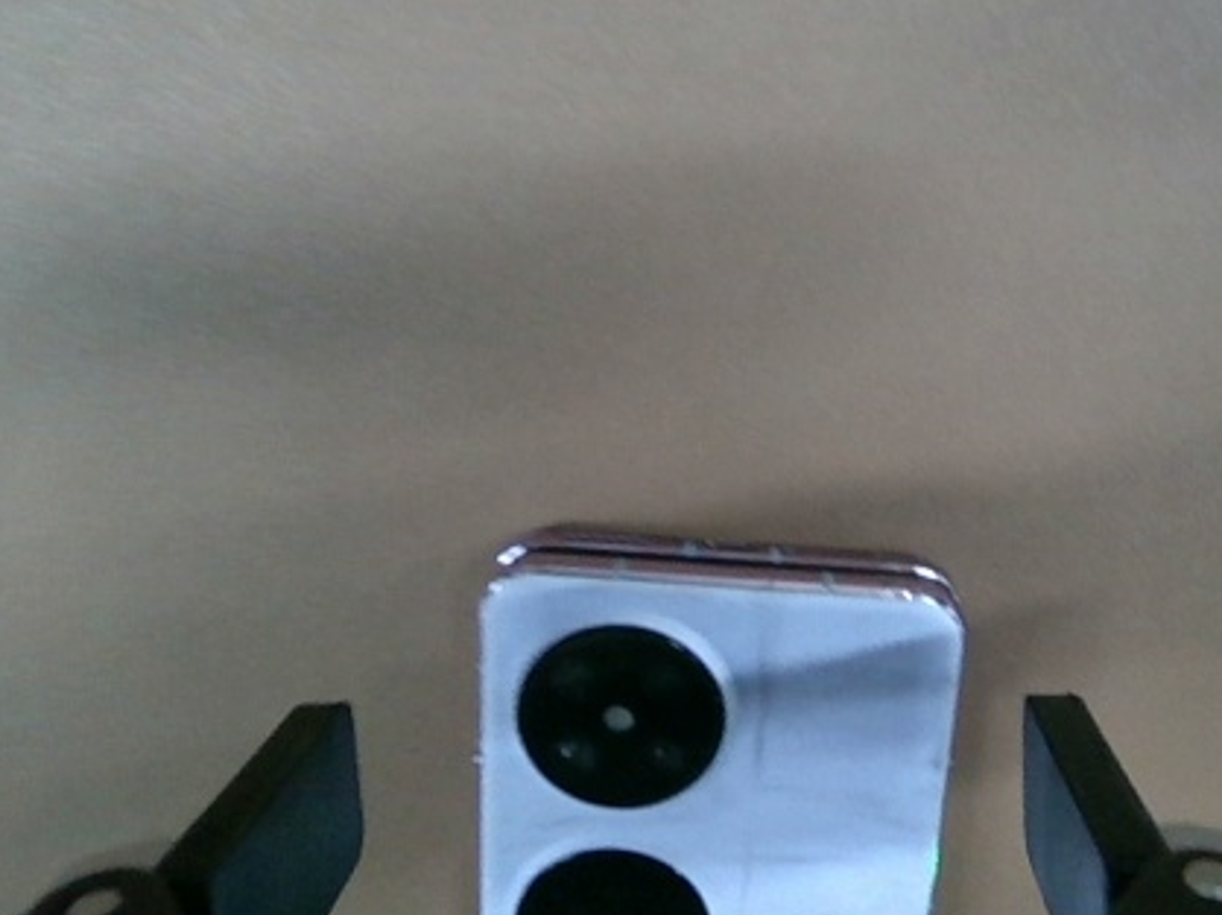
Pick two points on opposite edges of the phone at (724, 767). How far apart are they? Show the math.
True size ~ 6.9 cm
Edge pixels: (480, 763), (945, 771)
Size in pixels = sqrt((945 - 480)**2 + (771 - 763)**2) = 465 px
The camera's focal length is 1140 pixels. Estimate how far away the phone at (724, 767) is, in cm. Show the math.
Distance = focal length * true size / size in pixels = 1140 * 6.9 / 465 = 16.9 cm
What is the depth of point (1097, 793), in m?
0.12
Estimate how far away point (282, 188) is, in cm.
16.6
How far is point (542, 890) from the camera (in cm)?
17.2
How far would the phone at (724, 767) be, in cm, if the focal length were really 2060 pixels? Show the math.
Distance = focal length * true size / size in pixels = 2060 * 6.9 / 465 = 30.6 cm
